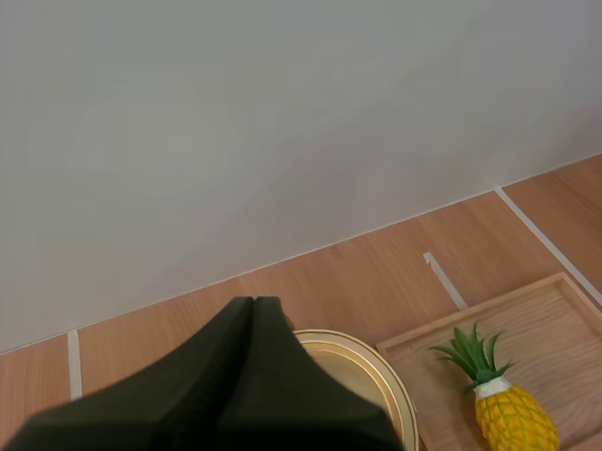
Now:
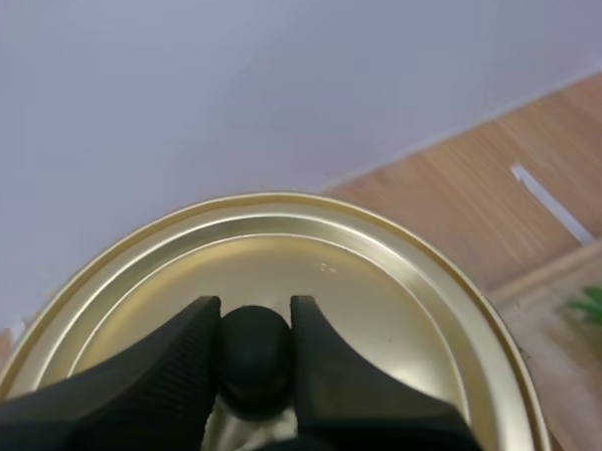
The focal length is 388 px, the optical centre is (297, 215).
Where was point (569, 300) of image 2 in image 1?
[442, 346]
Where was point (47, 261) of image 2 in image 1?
[109, 289]
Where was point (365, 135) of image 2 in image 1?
[324, 225]
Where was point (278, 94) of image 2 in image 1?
[271, 204]
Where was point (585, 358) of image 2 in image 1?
[446, 383]
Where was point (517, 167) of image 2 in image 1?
[427, 253]
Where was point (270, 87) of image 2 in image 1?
[266, 200]
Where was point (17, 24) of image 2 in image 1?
[149, 177]
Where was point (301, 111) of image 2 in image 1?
[283, 212]
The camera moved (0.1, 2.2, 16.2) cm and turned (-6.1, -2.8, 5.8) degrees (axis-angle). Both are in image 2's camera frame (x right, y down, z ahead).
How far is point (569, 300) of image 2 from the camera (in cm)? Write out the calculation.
In image 1: (442, 346)
Lens distortion: small
With the camera's turn undone = (442, 346) rotated by (6.1, 2.8, -5.8) degrees = (470, 288)
Shift in x = 470 − 569 = -99 px
Pixels from centre = 470 − 297 = 173 px
Depth = (focal length × move right − pixels from centre × move ahead) / shift = (388 × 0.1 − 173 × 16.2) / (-99) = (38.8 − 2802.6) / (-99) = -2763.8 / (-99) = 27.9 cm
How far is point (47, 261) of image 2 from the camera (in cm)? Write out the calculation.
In image 1: (109, 289)
Lens distortion: small
With the camera's turn undone = (109, 289) rotated by (6.1, 2.8, -5.8) degrees = (141, 263)
Shift in x = 141 − 47 = 94 px
Pixels from centre = 141 − 297 = -156 px
Depth = (focal length × move right − pixels from centre × move ahead) / shift = (388 × 0.1 − (-156) × 16.2) / 94 = (38.8 − (-2527.2)) / 94 = 2566 / 94 = 27.3 cm
